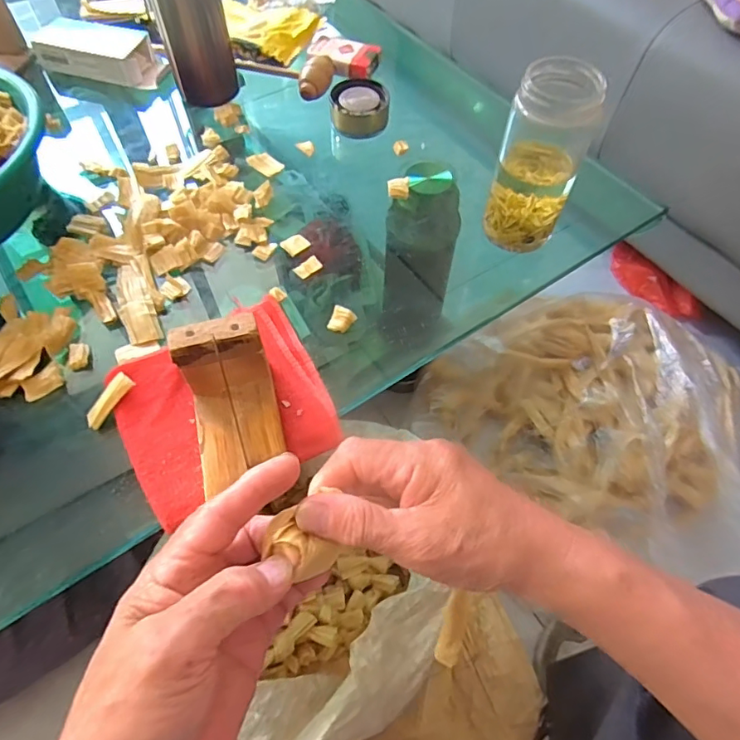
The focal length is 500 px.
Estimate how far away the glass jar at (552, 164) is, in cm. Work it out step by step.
Edges: (571, 57), (519, 252)
Physical size ~ 17.8 cm
Size in pixels = sqrt((571 - 519)**2 + (252 - 57)**2) = 202 px
Depth = focal length * physical size / size in pixels = 500 * 17.8 / 202 = 44.1 cm
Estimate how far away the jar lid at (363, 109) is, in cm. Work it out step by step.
Edges: (359, 79), (359, 139)
Physical size ~ 7.0 cm
Size in pixels = 139 - 79 = 60 px
Depth = focal length * physical size / size in pixels = 500 * 7.0 / 60 = 58.3 cm
